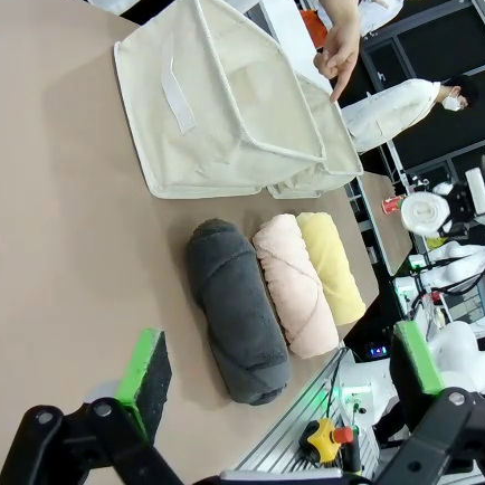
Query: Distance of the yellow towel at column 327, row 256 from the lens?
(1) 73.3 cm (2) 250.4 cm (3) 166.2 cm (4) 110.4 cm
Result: 1
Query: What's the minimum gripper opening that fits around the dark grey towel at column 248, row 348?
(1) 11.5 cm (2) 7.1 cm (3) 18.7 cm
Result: 2
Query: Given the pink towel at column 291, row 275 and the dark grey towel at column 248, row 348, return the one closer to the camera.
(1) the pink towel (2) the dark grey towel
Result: 2
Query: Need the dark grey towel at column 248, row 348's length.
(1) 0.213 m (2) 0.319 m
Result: 1
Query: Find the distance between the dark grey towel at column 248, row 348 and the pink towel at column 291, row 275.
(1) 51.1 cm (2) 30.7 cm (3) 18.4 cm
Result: 3
